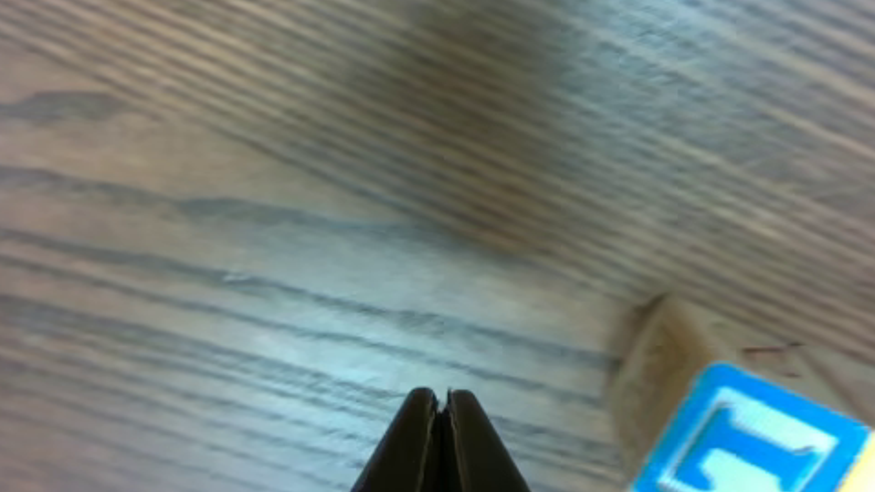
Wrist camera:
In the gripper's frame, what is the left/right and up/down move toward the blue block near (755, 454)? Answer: 2 inches to the right; 0 inches down
